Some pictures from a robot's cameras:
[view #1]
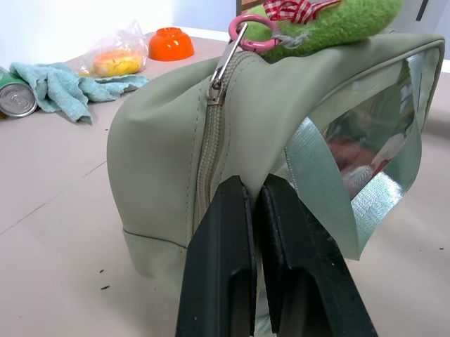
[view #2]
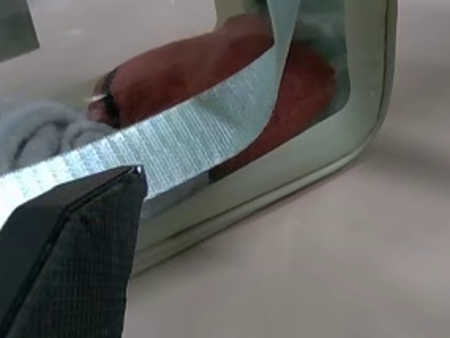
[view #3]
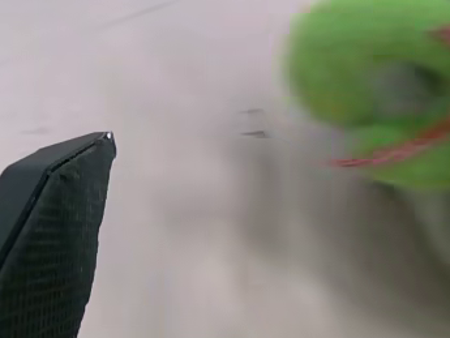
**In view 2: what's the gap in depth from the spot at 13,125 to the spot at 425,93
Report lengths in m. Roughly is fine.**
Something like 0.06 meters.

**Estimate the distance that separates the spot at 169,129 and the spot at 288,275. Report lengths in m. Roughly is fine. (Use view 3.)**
About 0.09 meters, straight-line.

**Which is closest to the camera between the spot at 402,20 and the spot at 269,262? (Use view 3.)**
The spot at 402,20 is nearer the lens.

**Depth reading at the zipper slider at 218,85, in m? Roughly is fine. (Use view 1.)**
The depth is 0.10 meters.

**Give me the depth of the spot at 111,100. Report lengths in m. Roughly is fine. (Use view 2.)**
Roughly 0.24 meters.

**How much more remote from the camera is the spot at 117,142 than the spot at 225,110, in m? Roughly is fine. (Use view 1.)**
0.03 meters behind.

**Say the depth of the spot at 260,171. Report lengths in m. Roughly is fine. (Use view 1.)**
The spot at 260,171 sits about 0.09 meters away.

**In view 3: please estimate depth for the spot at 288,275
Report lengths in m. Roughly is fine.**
0.19 meters, roughly.

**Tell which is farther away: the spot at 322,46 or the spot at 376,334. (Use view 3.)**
The spot at 376,334, it's more distant.

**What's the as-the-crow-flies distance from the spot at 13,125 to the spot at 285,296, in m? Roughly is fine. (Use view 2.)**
Around 0.11 meters, point to point.

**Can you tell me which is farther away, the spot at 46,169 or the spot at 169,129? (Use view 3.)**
The spot at 169,129, I'd say.

